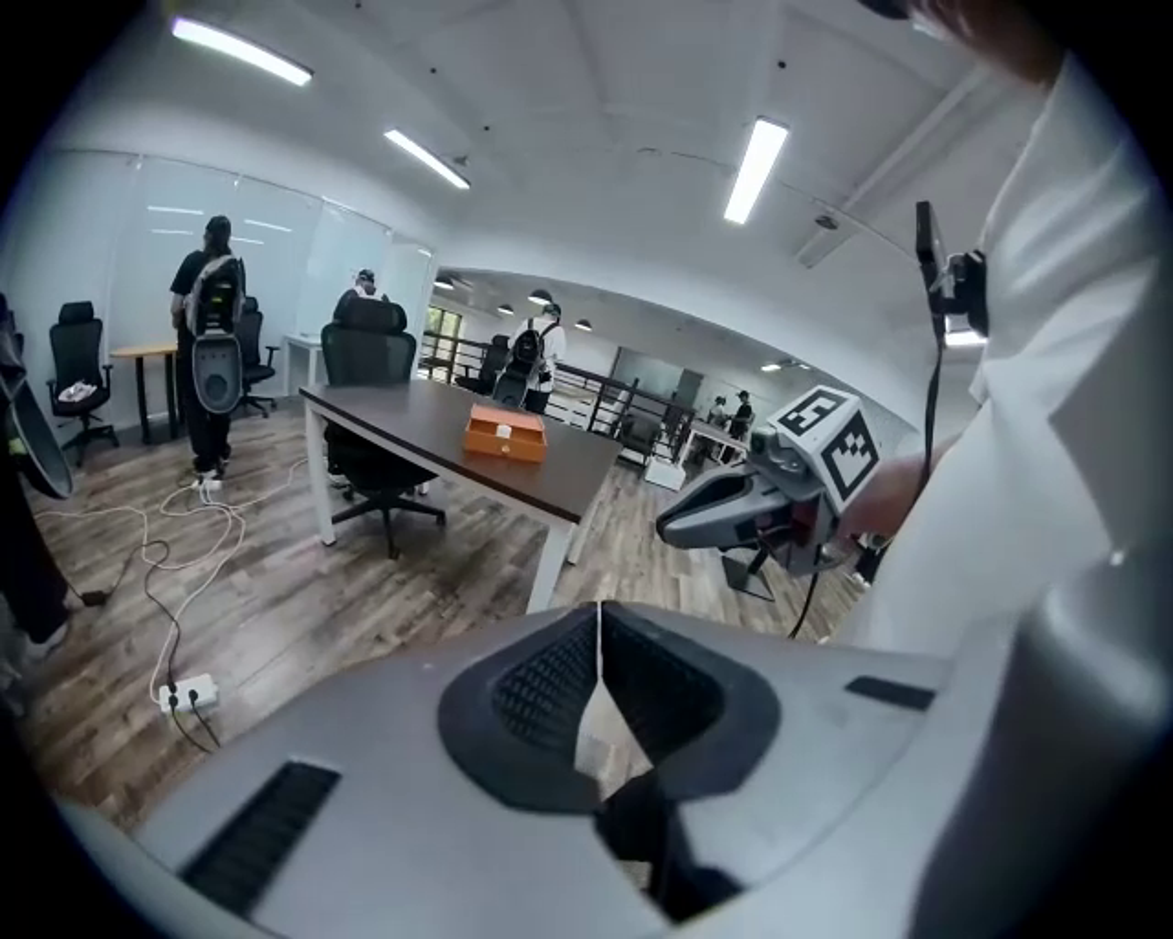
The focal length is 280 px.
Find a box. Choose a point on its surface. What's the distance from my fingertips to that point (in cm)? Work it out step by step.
Where the fingertips would meet: at (610, 595), depth ≈ 11.0 cm
Box: at (526, 431), depth ≈ 92.5 cm
Ahead = object depth - fingertip depth = 92.5 - 11.0 = 81.5 cm
Right of the fingertips ≈ -22.8 cm
Down from the fingertips ≈ -17.8 cm
Total distance = √(ahead² + right² + down²) = √(81.5² + (-22.8)² + (-17.8)²) = 86.5 cm
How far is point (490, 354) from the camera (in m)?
3.83
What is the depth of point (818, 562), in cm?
20.3
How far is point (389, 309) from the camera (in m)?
1.17
